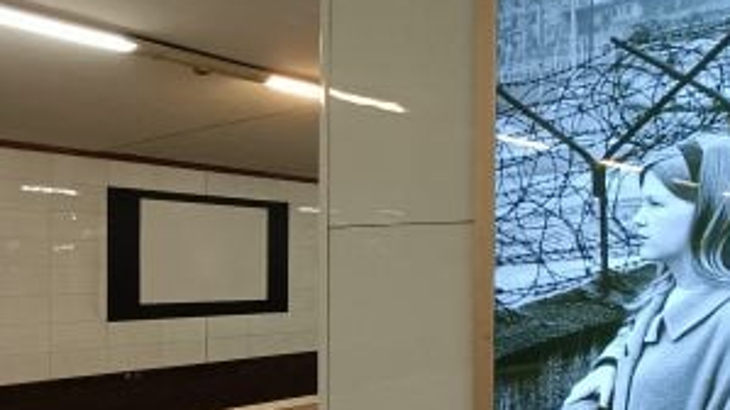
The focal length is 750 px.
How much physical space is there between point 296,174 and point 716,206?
32.6ft

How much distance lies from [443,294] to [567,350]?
10.6 inches

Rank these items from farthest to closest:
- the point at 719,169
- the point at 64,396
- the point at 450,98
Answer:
1. the point at 64,396
2. the point at 450,98
3. the point at 719,169

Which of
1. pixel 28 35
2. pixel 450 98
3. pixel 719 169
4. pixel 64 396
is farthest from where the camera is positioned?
pixel 64 396

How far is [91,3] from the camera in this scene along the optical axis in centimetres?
399

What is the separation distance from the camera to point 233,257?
1033 centimetres

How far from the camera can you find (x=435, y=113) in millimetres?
1636

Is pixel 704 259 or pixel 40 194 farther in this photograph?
pixel 40 194

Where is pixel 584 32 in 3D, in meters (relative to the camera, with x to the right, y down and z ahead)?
(0.38, -0.31, 1.48)

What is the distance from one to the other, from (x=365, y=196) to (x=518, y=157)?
37 centimetres

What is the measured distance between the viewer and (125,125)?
7.09m

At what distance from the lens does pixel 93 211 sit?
847cm

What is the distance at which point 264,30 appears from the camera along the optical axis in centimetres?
460

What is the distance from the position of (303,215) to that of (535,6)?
10069 mm

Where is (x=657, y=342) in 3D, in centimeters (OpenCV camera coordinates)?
(48, 24, 135)

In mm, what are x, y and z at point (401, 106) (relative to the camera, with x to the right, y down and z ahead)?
(68, -209, 1686)

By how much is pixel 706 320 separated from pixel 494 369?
1.23ft

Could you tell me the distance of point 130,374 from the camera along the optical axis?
8653 millimetres

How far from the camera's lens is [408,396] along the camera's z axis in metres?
1.63

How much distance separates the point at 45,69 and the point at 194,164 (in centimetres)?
464

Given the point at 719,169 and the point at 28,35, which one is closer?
the point at 719,169

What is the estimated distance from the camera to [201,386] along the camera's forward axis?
9576 mm

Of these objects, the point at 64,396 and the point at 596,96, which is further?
the point at 64,396
